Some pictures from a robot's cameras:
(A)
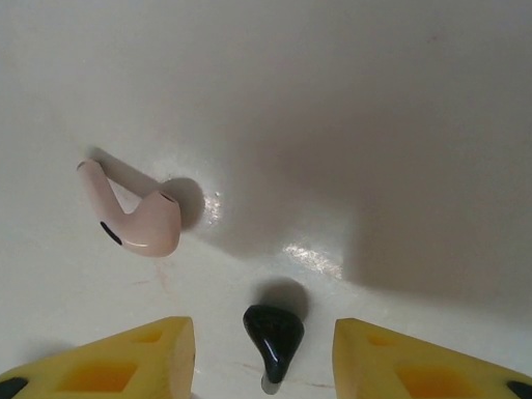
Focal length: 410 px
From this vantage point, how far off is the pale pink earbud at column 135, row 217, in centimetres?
10.0 centimetres
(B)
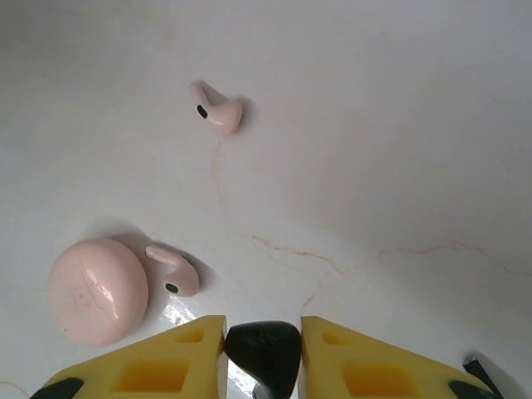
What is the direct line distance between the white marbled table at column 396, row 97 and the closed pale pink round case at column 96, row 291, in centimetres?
15.2 centimetres
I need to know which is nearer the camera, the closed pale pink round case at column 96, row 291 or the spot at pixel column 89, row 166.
the closed pale pink round case at column 96, row 291
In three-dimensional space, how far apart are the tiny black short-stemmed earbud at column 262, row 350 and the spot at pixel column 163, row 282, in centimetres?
11.8 centimetres
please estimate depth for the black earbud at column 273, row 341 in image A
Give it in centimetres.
10.7 centimetres
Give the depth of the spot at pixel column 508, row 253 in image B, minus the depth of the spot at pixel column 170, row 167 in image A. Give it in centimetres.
5.1 centimetres
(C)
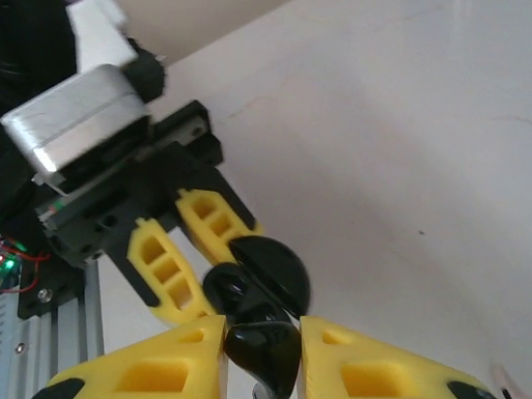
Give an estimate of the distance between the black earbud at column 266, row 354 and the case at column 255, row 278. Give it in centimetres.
9.5 centimetres
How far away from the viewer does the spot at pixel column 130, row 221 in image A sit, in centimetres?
9.9 centimetres
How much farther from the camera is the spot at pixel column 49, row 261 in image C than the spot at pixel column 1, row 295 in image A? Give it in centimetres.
28.3 centimetres
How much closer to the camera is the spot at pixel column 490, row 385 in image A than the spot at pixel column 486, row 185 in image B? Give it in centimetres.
9.4 centimetres
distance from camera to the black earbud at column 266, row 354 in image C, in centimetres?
8.2 centimetres
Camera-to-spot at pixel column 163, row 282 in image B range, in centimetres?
19.0 centimetres
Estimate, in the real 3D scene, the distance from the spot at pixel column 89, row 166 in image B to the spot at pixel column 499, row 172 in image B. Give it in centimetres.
18.6 centimetres
